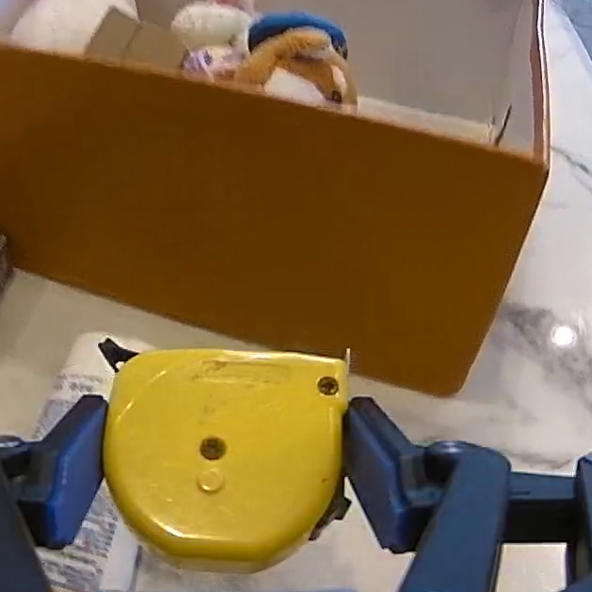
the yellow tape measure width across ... 3.9 centimeters
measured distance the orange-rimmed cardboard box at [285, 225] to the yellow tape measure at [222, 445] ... 14.5 centimeters
